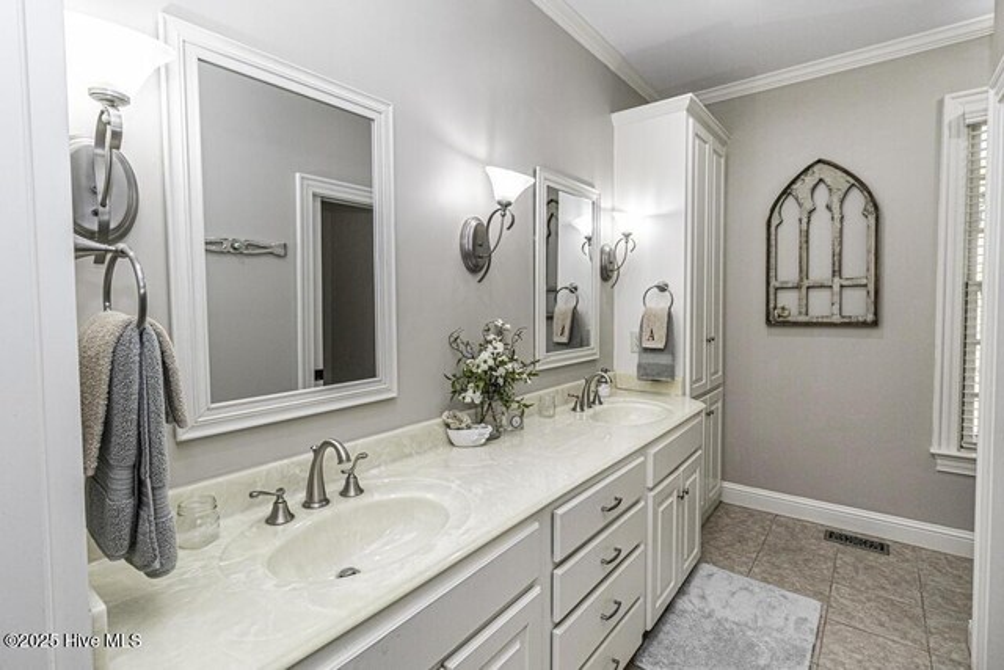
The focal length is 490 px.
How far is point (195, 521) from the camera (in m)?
1.01
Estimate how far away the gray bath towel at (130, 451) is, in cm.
71.0
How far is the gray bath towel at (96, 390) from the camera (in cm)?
68.9
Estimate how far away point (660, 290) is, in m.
2.67
